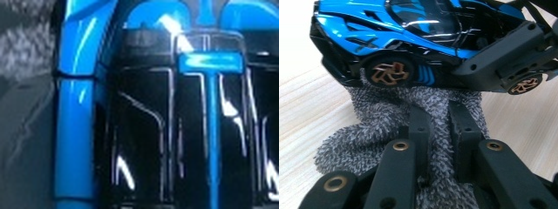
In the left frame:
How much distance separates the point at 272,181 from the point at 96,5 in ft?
0.15

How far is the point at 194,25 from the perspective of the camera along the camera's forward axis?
0.259 ft

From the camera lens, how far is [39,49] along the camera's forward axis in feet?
0.40

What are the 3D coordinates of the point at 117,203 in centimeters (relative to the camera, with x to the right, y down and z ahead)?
(-0.4, 1.6, 7.4)

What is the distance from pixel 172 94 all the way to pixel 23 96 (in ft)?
0.09

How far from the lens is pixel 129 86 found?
77mm

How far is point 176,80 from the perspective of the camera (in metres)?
0.07

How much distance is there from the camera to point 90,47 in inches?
3.23

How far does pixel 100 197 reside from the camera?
3.04 inches

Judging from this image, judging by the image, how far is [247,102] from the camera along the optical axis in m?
0.07

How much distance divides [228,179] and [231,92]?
14mm

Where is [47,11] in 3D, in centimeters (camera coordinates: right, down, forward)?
(-2.7, -2.8, 13.1)

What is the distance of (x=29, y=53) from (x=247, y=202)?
0.07 metres

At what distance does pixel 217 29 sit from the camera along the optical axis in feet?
0.26

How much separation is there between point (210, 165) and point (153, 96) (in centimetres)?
1.5

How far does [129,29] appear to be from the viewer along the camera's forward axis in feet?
0.27

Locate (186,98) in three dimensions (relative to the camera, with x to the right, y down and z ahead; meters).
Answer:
(0.008, -0.001, 0.074)

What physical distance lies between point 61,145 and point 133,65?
1.9cm
